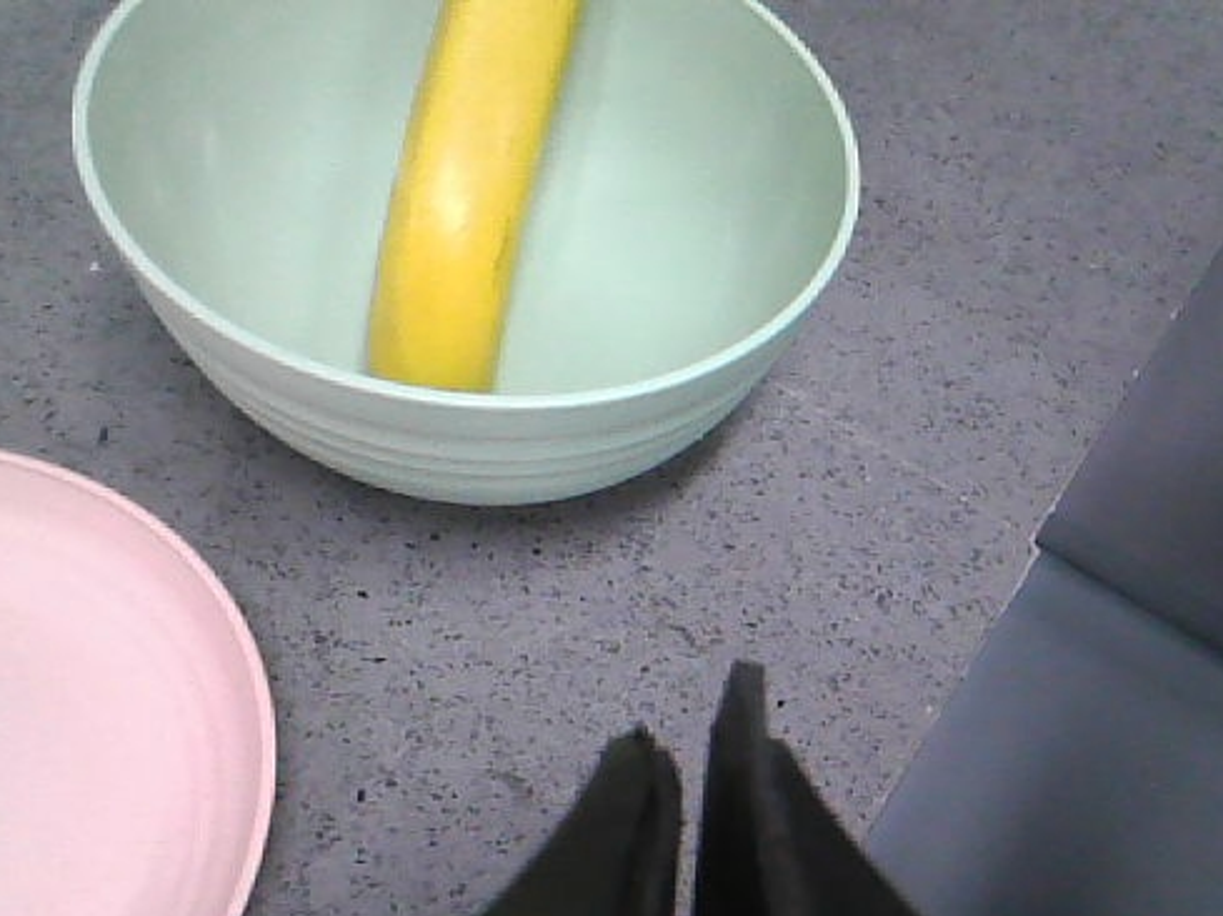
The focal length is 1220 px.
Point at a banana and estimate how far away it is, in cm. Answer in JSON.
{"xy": [471, 188], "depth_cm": 35.2}
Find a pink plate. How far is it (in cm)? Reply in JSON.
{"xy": [48, 802], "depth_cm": 29.2}
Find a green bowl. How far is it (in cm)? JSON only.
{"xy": [511, 439], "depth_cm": 27.5}
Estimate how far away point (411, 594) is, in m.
0.343
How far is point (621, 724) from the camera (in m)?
0.332
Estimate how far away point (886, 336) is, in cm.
43.1
